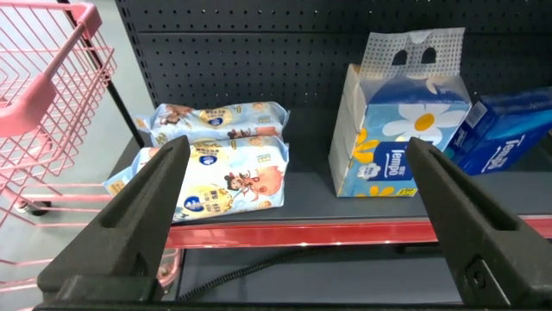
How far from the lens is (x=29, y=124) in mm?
315

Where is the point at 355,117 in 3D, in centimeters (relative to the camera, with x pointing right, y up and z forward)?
(10.4, 5.1, 37.8)

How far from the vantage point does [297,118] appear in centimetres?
61.2

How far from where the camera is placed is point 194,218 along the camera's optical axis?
43.0cm

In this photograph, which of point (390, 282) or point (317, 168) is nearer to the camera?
point (317, 168)

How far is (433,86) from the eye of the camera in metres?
0.361

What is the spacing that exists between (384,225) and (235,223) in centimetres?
23.9

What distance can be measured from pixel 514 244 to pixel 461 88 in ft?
1.164

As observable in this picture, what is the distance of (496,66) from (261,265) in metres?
0.720

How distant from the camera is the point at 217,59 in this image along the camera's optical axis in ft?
1.839

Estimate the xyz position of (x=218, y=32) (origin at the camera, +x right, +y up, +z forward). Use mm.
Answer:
(-108, 227, 520)

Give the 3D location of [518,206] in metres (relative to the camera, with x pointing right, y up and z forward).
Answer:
(0.413, -0.087, 0.487)

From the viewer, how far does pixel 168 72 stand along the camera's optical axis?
0.581 meters

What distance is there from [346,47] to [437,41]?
0.700 feet

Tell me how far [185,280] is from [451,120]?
730mm

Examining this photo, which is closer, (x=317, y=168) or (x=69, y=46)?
(x=69, y=46)

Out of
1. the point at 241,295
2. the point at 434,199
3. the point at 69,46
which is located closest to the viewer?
the point at 434,199

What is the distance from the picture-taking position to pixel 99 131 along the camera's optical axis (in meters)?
1.227

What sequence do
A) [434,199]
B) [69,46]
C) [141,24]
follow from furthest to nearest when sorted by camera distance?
[141,24]
[69,46]
[434,199]

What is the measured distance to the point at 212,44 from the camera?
0.536 m

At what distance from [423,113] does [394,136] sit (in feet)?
0.146

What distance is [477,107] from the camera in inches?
17.27
